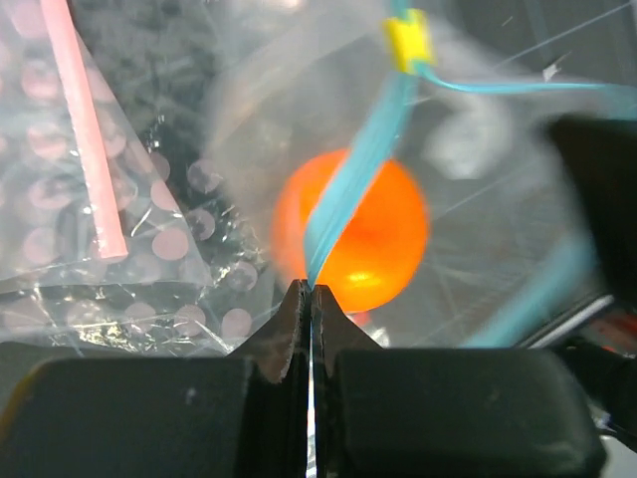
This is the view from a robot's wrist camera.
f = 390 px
**Question:** The spot at 12,255 and the spot at 387,443: which one is nearer to the camera?
**Answer:** I'd say the spot at 387,443.

**Question:** Check: the spot at 437,267 nearer than 96 centimetres to camera?
**Answer:** Yes.

**Question:** Which is the more faraway one, the spot at 609,137 or the spot at 63,209?
**Answer:** The spot at 63,209 is the farther one.

**Question:** So is the spot at 594,50 further from the camera than 80 centimetres, would you say?
**Answer:** No.

**Question:** If you stretched a string from the spot at 609,137 straight to the spot at 594,50, how long would it be (centimetres)?
**Answer:** Straight line: 38.0 centimetres.

